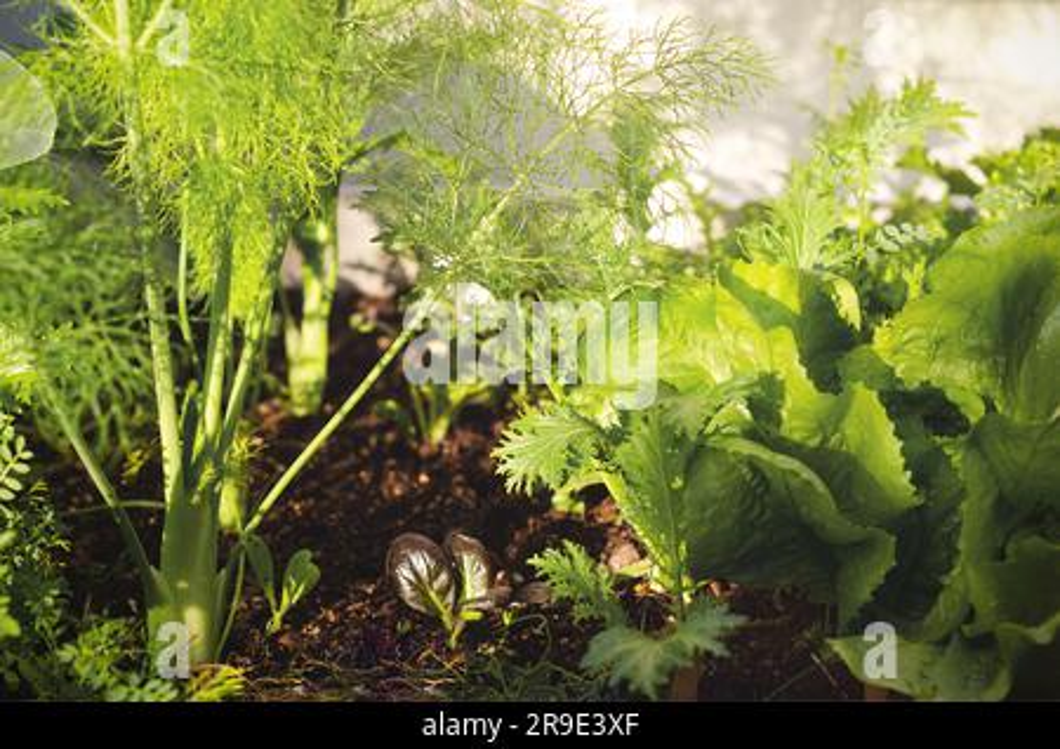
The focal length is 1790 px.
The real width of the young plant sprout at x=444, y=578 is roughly 0.075 meters.
